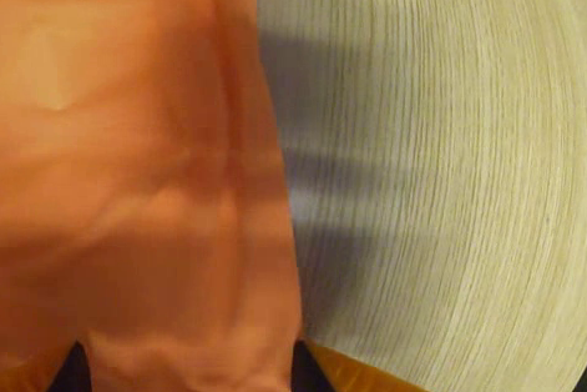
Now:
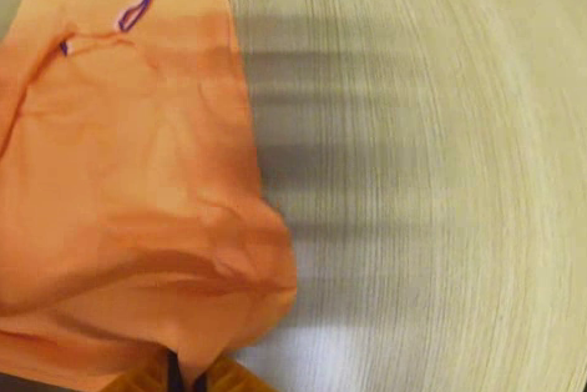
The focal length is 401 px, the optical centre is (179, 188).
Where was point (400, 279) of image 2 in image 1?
[452, 138]
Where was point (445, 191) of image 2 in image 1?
[498, 44]
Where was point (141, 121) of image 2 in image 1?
out of view
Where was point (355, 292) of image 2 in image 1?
[394, 146]
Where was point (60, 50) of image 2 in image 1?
out of view
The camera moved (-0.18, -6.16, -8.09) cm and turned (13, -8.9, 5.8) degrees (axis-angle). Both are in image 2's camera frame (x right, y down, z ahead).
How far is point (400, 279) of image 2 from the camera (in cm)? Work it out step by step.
Match in image 1: (452, 138)
Lens distortion: too large to triangulate
Depth ≈ 19.0 cm
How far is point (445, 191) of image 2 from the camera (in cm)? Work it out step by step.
Match in image 1: (498, 44)
Lens distortion: too large to triangulate
Depth ≈ 19.7 cm
